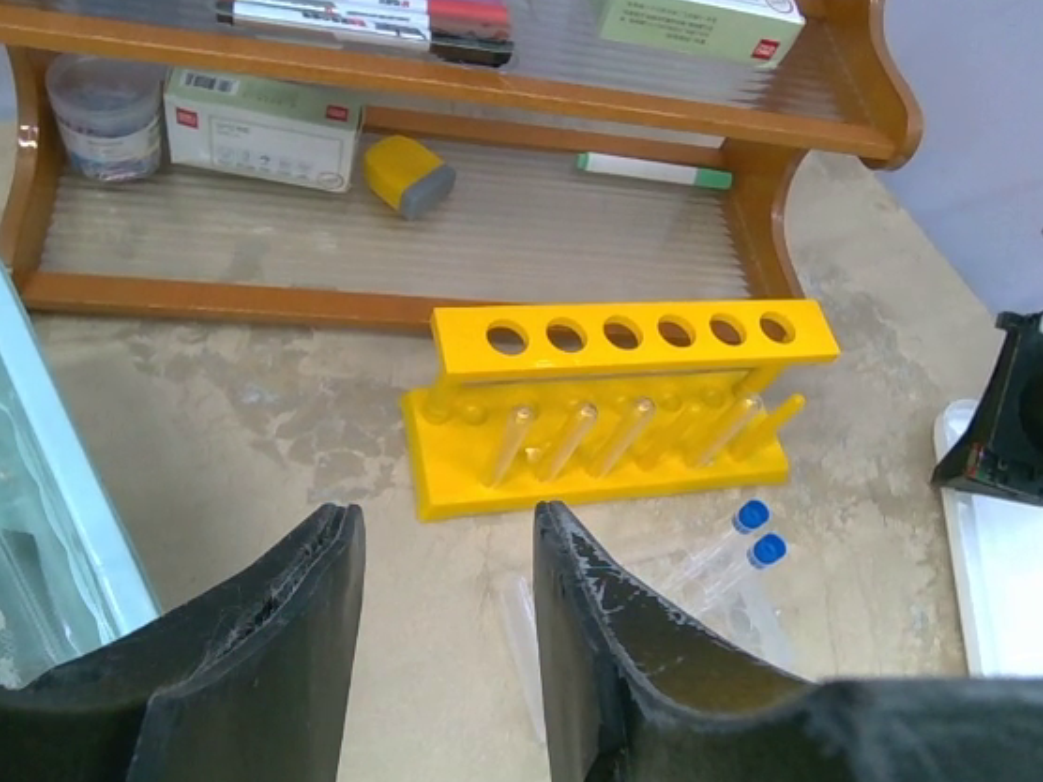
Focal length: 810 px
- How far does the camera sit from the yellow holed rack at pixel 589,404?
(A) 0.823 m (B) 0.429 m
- (B)
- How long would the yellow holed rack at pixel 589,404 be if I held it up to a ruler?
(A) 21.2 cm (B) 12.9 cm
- (A)
